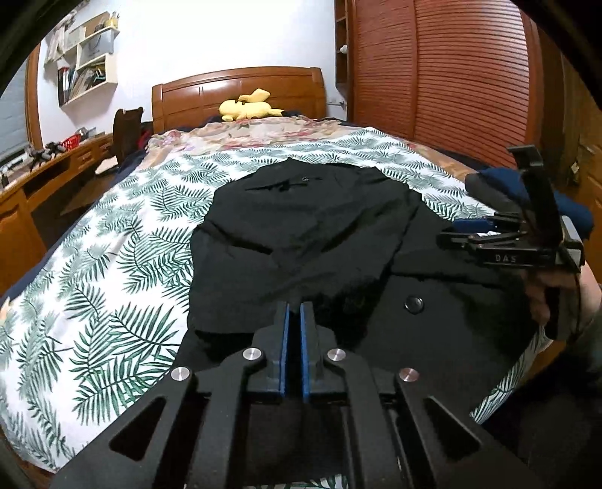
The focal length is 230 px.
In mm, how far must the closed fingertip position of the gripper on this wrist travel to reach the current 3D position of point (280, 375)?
62

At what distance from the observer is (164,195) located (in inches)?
18.42

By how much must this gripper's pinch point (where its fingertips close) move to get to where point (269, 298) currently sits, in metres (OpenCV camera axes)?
(-0.025, 0.009, 0.092)

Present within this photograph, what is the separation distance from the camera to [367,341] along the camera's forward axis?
187 mm

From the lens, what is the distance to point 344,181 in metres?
0.494

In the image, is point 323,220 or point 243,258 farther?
point 323,220

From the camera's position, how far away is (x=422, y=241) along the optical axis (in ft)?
0.982

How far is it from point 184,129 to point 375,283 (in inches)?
63.30

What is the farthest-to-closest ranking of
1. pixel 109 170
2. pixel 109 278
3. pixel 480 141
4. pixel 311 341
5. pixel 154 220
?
pixel 109 170, pixel 480 141, pixel 154 220, pixel 109 278, pixel 311 341

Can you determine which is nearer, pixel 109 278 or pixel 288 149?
pixel 109 278

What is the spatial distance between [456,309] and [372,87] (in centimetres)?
148.3

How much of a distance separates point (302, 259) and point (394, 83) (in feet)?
4.199

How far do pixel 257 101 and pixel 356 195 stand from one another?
1.414 m

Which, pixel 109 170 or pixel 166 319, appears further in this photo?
pixel 109 170

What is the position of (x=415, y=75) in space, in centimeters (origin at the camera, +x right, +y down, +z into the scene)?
(59.4, -88.0, 77.7)

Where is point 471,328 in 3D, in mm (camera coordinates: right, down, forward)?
(182, 78, 181)

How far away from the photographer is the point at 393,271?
0.252m

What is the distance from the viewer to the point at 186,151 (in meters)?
0.961

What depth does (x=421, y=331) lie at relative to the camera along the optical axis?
19.0 cm

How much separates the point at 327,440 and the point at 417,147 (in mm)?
906

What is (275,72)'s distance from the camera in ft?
4.553

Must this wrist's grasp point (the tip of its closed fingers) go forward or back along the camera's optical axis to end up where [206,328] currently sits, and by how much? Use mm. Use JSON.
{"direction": "forward", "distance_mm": 50}

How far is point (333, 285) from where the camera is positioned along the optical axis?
0.751 feet

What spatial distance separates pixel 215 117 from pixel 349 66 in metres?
1.017

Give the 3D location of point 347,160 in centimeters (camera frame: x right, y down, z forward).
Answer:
(15.9, -28.8, 66.9)

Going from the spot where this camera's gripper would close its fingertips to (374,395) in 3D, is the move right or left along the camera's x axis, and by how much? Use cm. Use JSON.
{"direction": "right", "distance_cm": 2.3}

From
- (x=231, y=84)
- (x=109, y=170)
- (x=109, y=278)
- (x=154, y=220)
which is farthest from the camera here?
(x=231, y=84)
